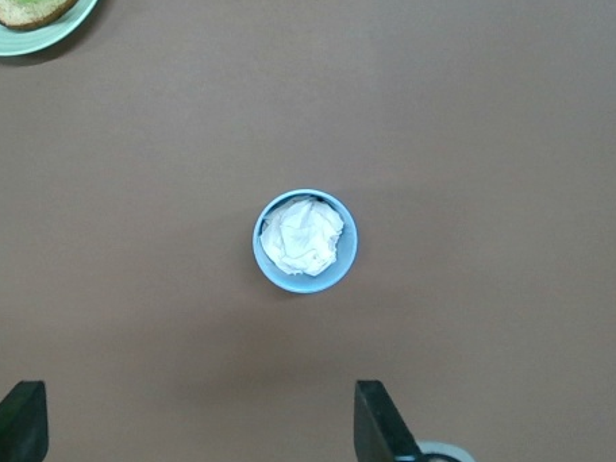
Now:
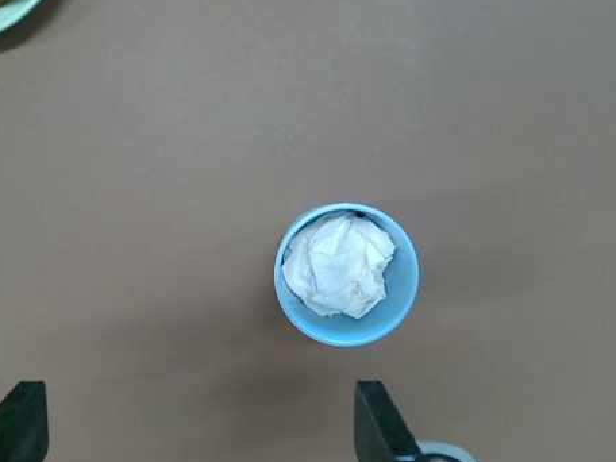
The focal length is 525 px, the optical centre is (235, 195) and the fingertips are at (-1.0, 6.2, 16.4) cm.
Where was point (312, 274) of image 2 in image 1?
[282, 242]
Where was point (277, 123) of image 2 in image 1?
[261, 127]
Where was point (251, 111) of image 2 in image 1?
[242, 116]
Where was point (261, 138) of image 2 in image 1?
[248, 138]
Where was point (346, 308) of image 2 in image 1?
[306, 269]
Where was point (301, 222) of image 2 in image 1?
[274, 201]
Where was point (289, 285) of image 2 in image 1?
[265, 251]
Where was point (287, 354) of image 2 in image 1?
[261, 309]
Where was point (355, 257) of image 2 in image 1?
[315, 231]
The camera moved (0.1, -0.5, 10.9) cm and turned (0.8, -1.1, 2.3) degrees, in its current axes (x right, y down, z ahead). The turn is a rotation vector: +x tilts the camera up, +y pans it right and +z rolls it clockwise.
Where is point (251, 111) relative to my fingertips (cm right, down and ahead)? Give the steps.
Match in image 1: (242, 116)
Lens distortion: small, but there's too little parallax to triangulate reliably
Depth ≈ 38.7 cm
Right of the camera = (x - centre x) * depth / focal length = (251 - 235) * 38.7 / 525 = 1.2 cm
Down from the camera = (y - centre y) * depth / focal length = (111 - 195) * 38.7 / 525 = -6.2 cm
Offset = (right, down, depth) - fingertips = (1.2, -6.2, 38.7) - (-1.0, 6.2, 16.4) = (2.2, -12.4, 22.3) cm
Is that point where the fingertips would close? no
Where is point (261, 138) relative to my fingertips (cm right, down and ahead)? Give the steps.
Match in image 1: (248, 138)
Lens distortion: small
Without the rotation = (248, 138) rotated by (-0.8, 1.1, -2.3) degrees = (256, 145)
Shift in y = 145 - 138 = 7 px, too small to triangulate
Depth ≈ 38.7 cm
Right of the camera = (x - centre x) * depth / focal length = (261 - 235) * 38.7 / 525 = 1.9 cm
Down from the camera = (y - centre y) * depth / focal length = (138 - 195) * 38.7 / 525 = -4.2 cm
Offset = (right, down, depth) - fingertips = (1.9, -4.2, 38.7) - (-1.0, 6.2, 16.4) = (2.9, -10.4, 22.3) cm
Is that point where the fingertips would close? no
